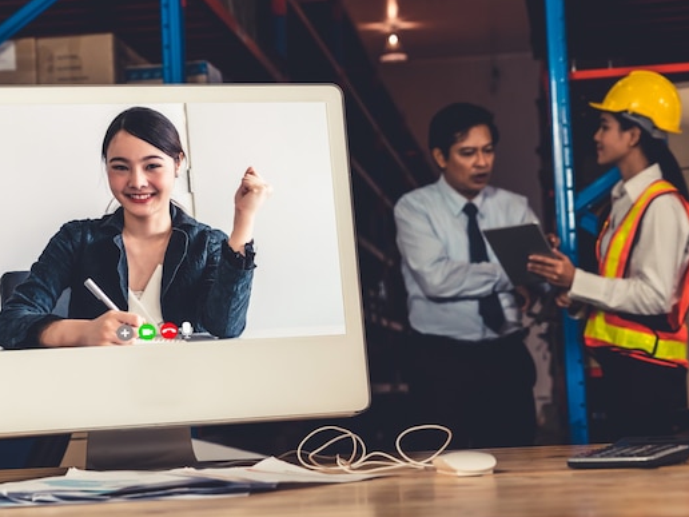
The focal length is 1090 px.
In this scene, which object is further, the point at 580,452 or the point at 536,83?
the point at 536,83

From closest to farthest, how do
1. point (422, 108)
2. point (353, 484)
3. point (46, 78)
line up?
point (353, 484)
point (46, 78)
point (422, 108)

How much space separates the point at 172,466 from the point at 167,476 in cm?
19

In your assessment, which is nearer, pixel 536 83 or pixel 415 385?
pixel 415 385

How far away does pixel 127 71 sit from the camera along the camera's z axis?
11.9 feet

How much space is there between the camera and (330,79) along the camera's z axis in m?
6.58

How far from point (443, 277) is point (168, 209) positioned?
233cm

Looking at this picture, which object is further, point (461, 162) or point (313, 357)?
point (461, 162)

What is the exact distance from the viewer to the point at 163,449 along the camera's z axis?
1643 mm

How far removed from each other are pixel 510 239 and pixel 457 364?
0.60m

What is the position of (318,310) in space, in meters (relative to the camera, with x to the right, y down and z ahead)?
(-0.04, 0.08, 1.61)

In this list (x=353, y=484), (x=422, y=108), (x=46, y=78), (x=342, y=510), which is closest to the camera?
(x=342, y=510)

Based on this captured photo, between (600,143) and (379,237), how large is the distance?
438 cm

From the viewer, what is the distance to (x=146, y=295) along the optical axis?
1.57 metres

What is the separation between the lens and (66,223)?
1564mm

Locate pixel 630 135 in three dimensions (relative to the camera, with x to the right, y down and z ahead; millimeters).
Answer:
(943, -405, 3616)

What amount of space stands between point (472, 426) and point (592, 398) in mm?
798

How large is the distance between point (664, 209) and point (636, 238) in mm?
132

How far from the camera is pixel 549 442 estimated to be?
25.0 ft

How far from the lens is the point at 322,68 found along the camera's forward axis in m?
6.45

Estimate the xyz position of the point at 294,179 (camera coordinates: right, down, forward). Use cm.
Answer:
(-8, -12, 164)

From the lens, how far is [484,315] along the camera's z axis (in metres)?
3.87

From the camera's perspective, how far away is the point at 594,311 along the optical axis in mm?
3525
